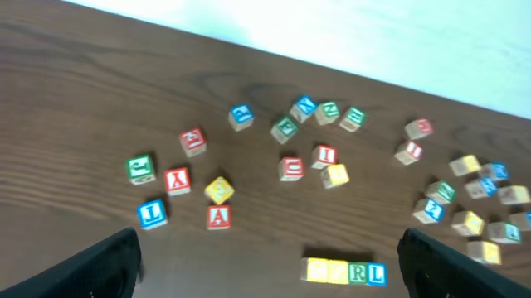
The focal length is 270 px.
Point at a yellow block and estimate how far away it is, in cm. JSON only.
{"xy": [218, 190], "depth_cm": 38.3}
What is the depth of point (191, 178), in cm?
41.0
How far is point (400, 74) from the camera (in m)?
0.55
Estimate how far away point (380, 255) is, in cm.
43.3
